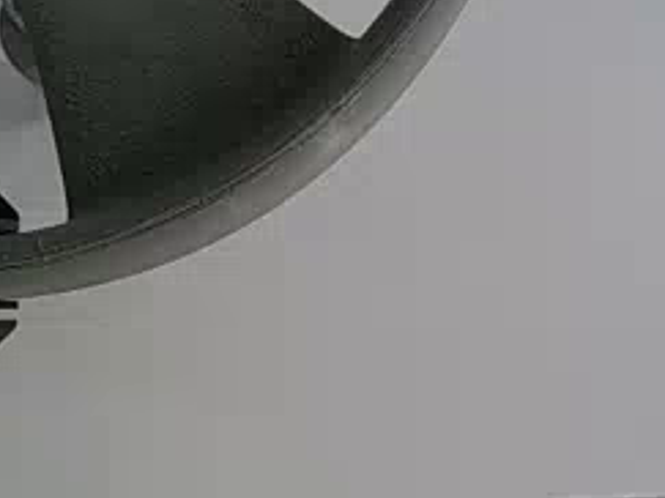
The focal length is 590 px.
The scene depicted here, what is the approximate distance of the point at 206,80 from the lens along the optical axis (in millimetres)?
147

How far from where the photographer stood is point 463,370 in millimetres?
404

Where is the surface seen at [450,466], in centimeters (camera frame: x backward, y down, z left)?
(-39.9, 14.4, -7.6)

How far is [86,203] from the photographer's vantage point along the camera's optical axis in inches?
5.71

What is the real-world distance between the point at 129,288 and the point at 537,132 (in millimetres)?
292

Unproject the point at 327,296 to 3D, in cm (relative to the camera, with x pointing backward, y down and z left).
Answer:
(-39.0, 3.2, 0.5)

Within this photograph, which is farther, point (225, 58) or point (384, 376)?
point (384, 376)

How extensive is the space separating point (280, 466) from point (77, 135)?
290 millimetres

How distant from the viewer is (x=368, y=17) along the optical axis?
40.7 cm

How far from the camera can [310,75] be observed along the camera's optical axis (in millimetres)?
148

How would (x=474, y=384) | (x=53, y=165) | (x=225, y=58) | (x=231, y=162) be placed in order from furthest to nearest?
1. (x=474, y=384)
2. (x=53, y=165)
3. (x=225, y=58)
4. (x=231, y=162)

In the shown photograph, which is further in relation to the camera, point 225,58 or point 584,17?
point 584,17

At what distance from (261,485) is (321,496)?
4.0 centimetres

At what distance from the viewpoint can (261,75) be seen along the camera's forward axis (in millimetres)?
148

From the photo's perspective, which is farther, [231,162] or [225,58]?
[225,58]

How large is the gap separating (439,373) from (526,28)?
0.794 ft

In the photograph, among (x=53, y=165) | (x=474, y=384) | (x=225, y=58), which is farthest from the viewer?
(x=474, y=384)

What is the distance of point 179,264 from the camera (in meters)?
0.373

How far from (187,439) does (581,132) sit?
1.098ft

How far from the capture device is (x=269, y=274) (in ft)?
1.259

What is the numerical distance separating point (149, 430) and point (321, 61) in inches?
11.52

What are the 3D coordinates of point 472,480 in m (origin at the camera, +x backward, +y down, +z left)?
(-0.401, 0.154, -0.091)

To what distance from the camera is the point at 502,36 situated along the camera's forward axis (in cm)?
42.3
